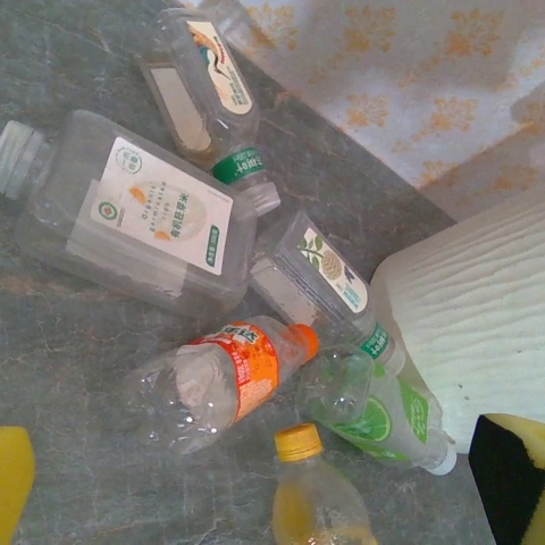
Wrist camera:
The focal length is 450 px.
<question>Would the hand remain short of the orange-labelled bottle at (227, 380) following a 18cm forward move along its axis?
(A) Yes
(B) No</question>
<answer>B</answer>
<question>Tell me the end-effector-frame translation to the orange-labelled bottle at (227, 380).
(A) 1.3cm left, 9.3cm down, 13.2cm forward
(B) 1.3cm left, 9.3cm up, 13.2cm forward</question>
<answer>A</answer>
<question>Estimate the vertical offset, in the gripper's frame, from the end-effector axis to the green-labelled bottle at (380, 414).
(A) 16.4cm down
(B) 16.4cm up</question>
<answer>A</answer>
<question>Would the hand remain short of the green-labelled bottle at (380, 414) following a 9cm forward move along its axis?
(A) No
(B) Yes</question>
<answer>B</answer>
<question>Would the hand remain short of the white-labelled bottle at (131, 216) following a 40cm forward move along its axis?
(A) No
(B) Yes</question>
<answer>A</answer>
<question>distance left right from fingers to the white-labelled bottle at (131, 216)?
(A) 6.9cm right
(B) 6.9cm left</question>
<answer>B</answer>
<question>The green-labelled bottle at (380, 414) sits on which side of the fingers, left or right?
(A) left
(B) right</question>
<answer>B</answer>
